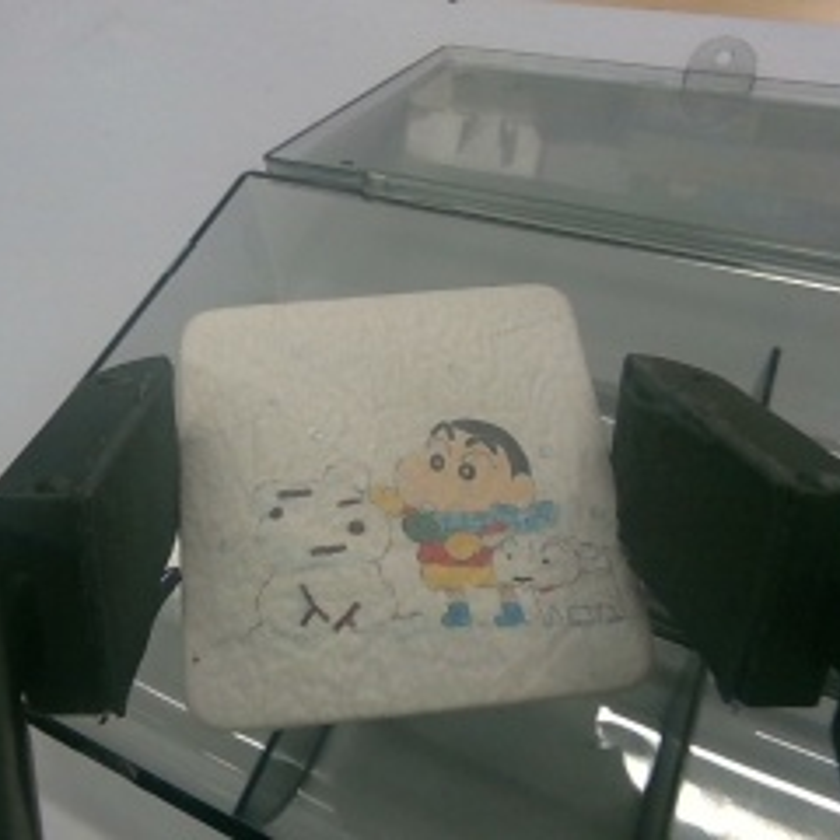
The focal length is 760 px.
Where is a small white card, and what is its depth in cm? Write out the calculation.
Position in the image: (407, 579)
Edges: (184, 524), (609, 485)
Size in the image = √((609 − 184)² + (524 − 485)²) = 427 px
Physical size ≈ 5.1 cm
Depth = focal length × physical size ÷ size in the image = 760 × 5.1 ÷ 427 = 9.1 cm
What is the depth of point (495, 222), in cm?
15.9
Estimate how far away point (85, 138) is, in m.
0.281
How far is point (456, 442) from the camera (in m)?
0.093
